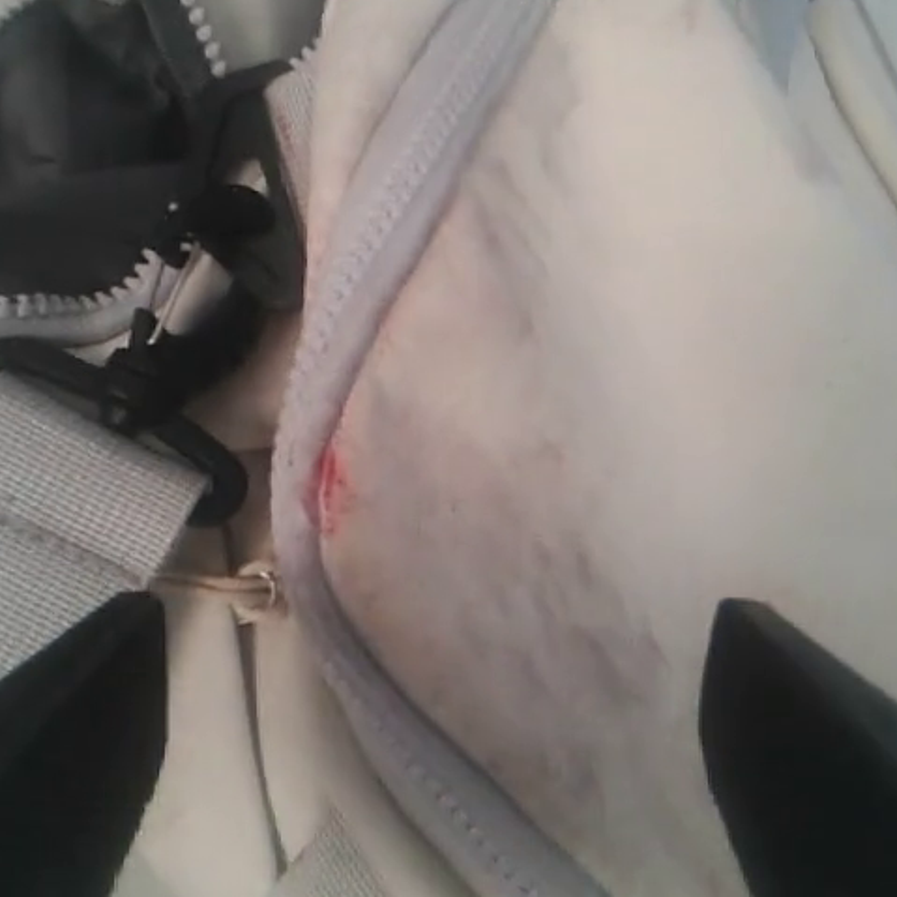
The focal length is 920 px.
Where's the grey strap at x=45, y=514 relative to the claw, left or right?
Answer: Left.
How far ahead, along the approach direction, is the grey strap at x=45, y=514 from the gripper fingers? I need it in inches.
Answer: ~1.6 in.
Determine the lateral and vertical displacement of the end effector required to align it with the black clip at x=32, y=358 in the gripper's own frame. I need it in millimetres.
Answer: Left by 71 mm, up by 23 mm.
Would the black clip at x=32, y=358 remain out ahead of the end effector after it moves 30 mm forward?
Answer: Yes.
